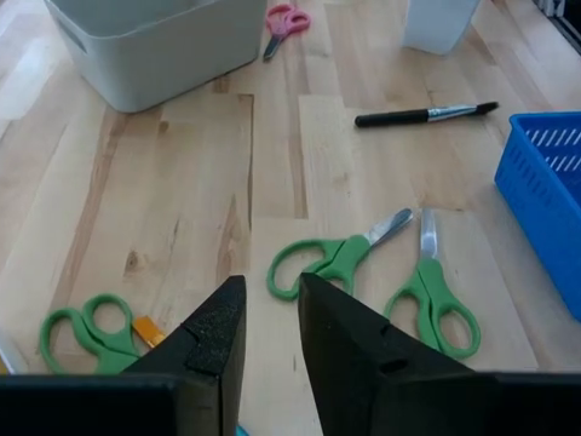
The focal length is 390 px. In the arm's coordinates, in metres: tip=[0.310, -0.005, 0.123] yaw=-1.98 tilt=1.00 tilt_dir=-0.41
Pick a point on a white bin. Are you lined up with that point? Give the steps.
White bin: at (151, 47)
Going straight down, the gripper lands at: (257, 405)
Offset right in the image: about -0.082 m
Offset up in the image: about 0.267 m
Image right, in the arm's axes = (cos(yaw), sin(yaw)) = (cos(-1.98), sin(-1.98)) = (-0.398, -0.917)
Image up, in the arm's axes = (-sin(yaw), cos(yaw)) = (0.917, -0.398)
Move = offset right * image right + offset up * image up = -0.082 * (-0.398, -0.917) + 0.267 * (0.917, -0.398) = (0.277, -0.031) m
Target = tip + move = (0.310, -0.005) + (0.277, -0.031) = (0.587, -0.036) m
Length of the move = sqrt(0.277^2 + (-0.031)^2) = 0.279 m
Lined up (within 0.02 m)? 0.279 >= 0.02, so no
